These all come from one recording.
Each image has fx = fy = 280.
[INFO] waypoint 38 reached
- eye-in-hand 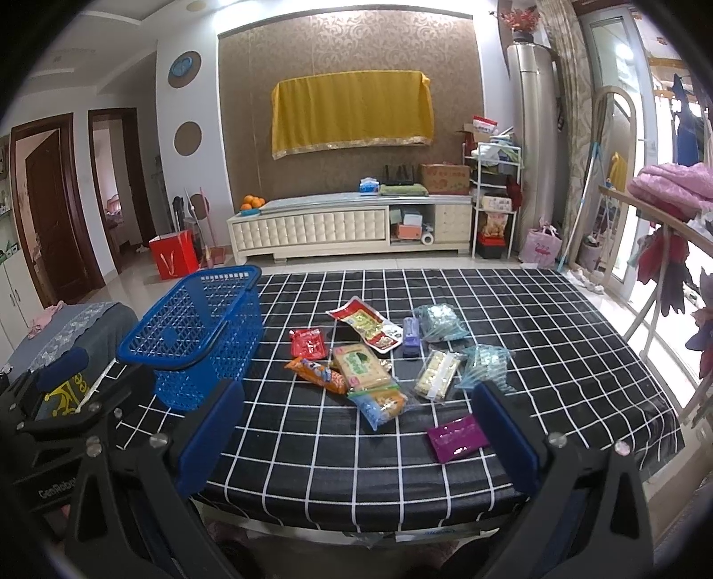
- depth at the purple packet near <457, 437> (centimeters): 28.9
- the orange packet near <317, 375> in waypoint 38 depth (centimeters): 38.8
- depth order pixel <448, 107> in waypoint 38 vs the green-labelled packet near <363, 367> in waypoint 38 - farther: pixel <448, 107> in waypoint 38
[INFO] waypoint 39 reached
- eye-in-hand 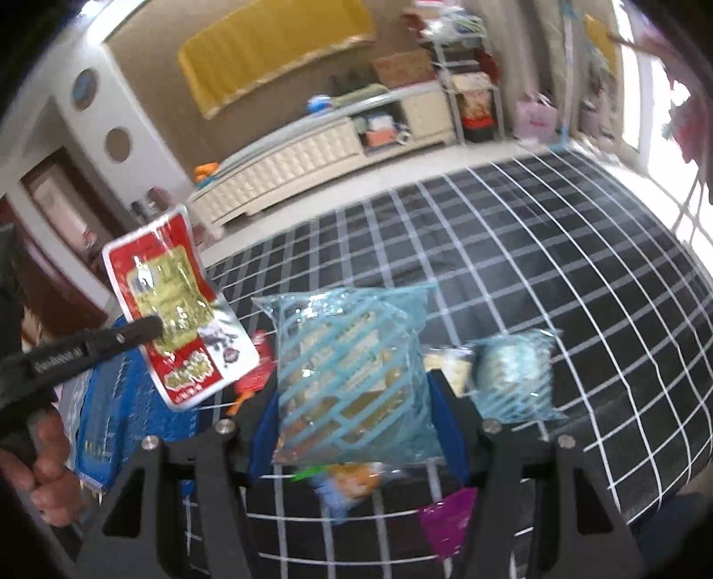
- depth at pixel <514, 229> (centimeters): 32.3
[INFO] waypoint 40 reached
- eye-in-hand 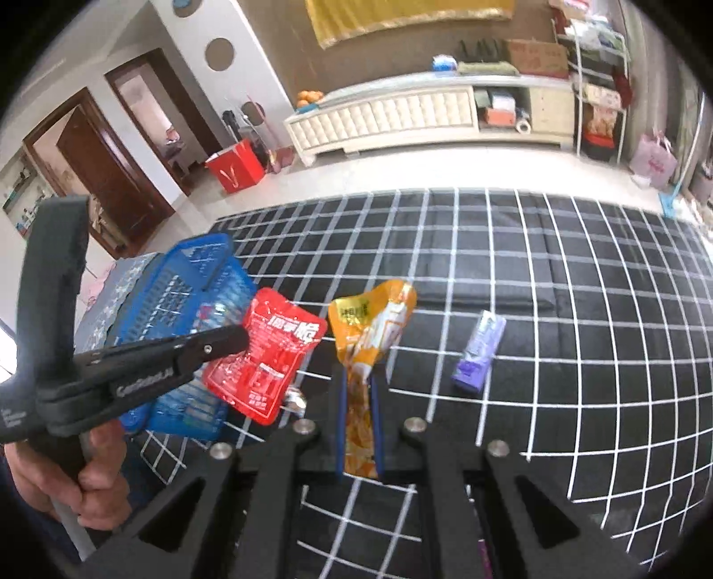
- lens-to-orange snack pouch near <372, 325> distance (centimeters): 12.2
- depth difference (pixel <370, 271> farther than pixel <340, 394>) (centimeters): 26.9
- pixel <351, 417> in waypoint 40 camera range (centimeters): 11.5
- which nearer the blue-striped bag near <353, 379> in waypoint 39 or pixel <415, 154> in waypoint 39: blue-striped bag near <353, 379> in waypoint 39
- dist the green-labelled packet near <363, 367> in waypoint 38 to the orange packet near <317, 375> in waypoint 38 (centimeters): 6.9
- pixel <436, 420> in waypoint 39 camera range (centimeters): 9.1
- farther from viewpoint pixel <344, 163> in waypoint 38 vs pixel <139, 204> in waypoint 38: pixel <139, 204> in waypoint 38
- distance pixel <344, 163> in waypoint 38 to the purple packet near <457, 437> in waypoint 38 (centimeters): 202.1
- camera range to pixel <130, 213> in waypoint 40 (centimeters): 237.0
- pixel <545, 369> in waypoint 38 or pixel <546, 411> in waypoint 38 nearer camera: pixel <546, 411> in waypoint 38
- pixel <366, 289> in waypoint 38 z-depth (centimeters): 63.8
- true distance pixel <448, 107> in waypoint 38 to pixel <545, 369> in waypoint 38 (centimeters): 204.9
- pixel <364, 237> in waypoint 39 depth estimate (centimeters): 42.0
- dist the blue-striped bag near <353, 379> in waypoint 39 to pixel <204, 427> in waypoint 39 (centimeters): 32.8
